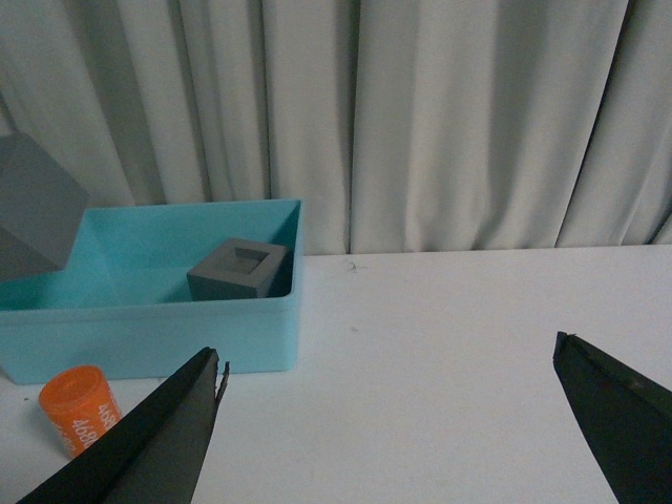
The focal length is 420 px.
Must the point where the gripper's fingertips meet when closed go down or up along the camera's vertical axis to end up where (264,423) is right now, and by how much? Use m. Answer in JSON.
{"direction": "down", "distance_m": 0.133}

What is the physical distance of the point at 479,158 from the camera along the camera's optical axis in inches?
21.90

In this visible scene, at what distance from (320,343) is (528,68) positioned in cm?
40.4

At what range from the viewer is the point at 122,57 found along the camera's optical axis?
1.647 ft

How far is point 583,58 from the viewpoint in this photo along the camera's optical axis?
472mm

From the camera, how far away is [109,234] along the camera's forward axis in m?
0.59

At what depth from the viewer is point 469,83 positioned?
0.50m

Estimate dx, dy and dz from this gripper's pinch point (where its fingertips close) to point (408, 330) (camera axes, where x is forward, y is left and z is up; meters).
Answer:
(0.393, -0.078, -0.064)

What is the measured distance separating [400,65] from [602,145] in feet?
0.93

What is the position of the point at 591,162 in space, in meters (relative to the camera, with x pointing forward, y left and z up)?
(0.552, -0.339, 0.126)

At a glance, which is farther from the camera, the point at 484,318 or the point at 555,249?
the point at 555,249

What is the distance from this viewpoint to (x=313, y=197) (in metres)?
0.59

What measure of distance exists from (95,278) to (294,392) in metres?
0.36

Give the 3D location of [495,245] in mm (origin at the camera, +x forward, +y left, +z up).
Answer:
(639, -243, 18)

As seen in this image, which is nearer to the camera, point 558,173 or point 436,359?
point 436,359

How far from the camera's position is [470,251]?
63.9 cm

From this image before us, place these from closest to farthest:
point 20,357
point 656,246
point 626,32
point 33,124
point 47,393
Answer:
point 47,393
point 20,357
point 626,32
point 33,124
point 656,246

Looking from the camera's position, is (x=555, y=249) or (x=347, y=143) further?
(x=555, y=249)

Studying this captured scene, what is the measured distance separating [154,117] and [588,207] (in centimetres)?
59.8

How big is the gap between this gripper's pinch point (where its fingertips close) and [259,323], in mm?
313

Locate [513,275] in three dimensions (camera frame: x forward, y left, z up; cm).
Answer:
(58.2, -24.7, -2.6)

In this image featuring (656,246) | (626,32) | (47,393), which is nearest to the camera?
(47,393)

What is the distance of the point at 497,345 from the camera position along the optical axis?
0.47 metres

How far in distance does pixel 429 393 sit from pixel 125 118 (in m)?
0.50

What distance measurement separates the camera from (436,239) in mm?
637

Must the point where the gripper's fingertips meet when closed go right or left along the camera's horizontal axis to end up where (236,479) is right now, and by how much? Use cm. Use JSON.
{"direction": "left", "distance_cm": 9.0}
